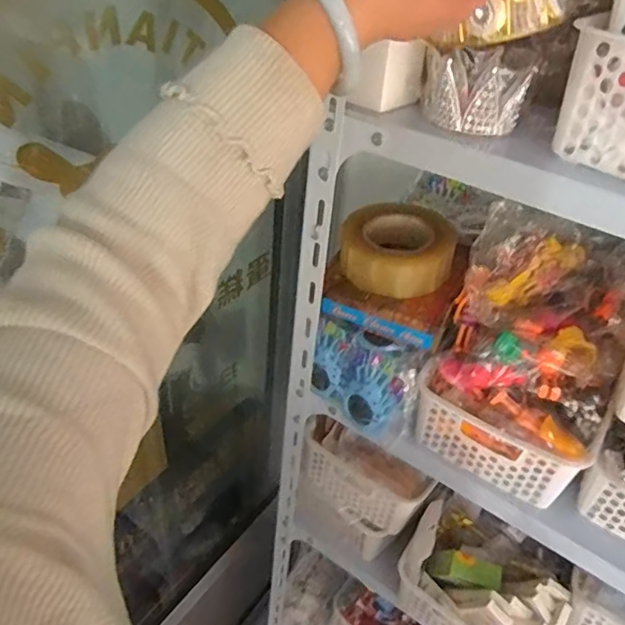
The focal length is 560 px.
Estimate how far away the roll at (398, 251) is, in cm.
65.2
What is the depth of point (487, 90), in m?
0.450
